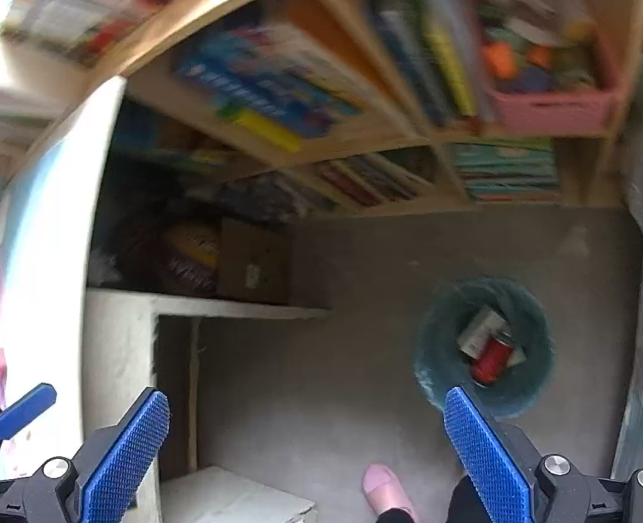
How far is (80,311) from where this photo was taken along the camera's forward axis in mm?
306

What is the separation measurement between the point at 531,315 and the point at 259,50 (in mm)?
593

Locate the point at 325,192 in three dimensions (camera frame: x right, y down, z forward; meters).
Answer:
(0.009, -0.156, 0.827)

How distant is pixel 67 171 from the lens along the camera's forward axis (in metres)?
0.350

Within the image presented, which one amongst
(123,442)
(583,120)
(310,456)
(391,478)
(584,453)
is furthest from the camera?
(310,456)

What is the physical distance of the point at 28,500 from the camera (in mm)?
46

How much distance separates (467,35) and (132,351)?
0.582 meters

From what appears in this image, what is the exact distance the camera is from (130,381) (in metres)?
0.453

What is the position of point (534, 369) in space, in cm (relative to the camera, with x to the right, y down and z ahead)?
(39.2, 18.9, 57.1)

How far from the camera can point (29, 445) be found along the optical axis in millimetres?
354

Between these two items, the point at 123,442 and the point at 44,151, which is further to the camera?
the point at 44,151

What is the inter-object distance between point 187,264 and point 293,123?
40.3 centimetres

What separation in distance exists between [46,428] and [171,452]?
87.1 centimetres

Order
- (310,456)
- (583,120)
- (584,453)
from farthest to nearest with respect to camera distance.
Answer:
(310,456) > (584,453) > (583,120)

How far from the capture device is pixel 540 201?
73.4 cm

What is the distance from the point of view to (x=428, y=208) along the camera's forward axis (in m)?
0.908

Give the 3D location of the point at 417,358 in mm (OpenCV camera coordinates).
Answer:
(165, 163, 599)

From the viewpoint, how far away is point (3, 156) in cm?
66.8

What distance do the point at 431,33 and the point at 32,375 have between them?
614 mm

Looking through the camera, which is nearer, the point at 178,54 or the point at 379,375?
the point at 178,54

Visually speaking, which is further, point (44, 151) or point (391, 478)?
point (391, 478)

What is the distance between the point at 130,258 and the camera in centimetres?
78.4

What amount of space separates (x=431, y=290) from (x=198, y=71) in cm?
70.4
